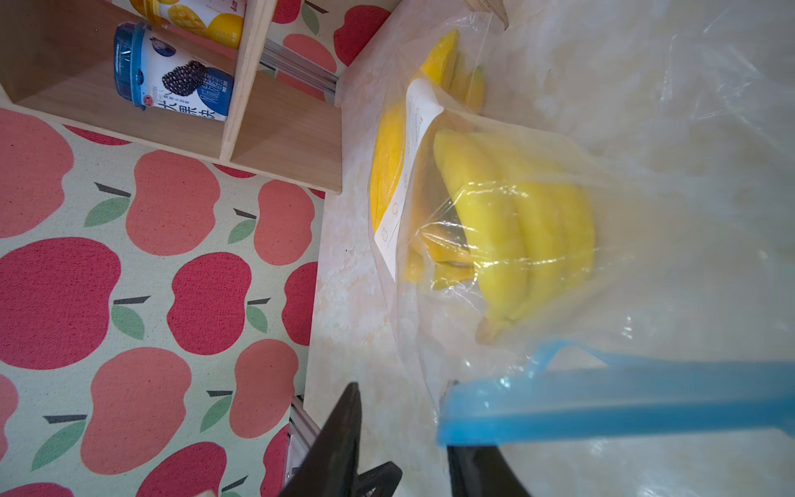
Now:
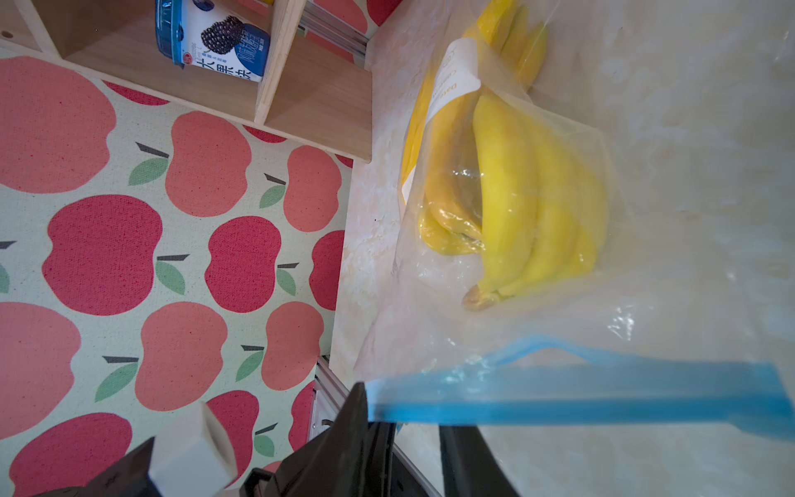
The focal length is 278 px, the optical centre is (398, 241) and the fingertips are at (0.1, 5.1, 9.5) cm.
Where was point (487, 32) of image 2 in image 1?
[436, 73]
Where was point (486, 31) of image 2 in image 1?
[434, 72]
